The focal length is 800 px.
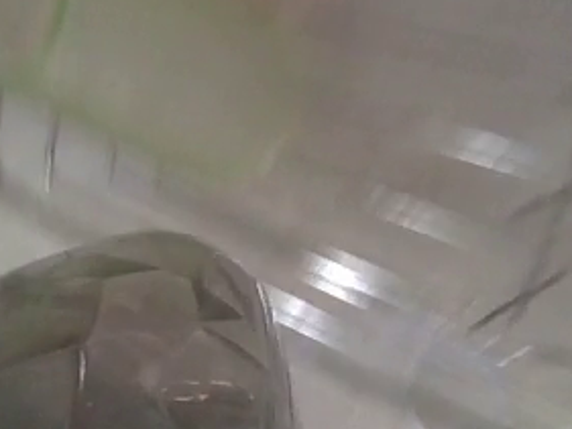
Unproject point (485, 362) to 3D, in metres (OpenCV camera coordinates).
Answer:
(0.077, 0.057, 0.303)

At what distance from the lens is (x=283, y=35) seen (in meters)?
0.384

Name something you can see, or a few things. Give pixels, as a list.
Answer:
- grey cup (29, 425)

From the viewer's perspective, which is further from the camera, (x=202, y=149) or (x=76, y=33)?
(x=76, y=33)

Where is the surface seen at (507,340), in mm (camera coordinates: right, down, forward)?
(85, 48, 299)

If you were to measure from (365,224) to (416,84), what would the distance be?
0.201 feet

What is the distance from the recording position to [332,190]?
357mm

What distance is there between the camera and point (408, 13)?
1.132 feet

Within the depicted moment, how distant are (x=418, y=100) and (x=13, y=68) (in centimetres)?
28.9

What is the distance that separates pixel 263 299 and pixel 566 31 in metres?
0.171

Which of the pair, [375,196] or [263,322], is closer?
[375,196]

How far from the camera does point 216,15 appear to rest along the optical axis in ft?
1.352

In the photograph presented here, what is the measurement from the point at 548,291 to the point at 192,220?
0.610ft

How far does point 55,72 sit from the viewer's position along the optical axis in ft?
1.602

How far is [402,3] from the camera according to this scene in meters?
0.347

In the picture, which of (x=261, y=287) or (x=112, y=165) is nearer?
(x=261, y=287)

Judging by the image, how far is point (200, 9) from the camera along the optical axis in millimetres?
420

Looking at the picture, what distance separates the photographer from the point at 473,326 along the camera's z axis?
12.14 inches
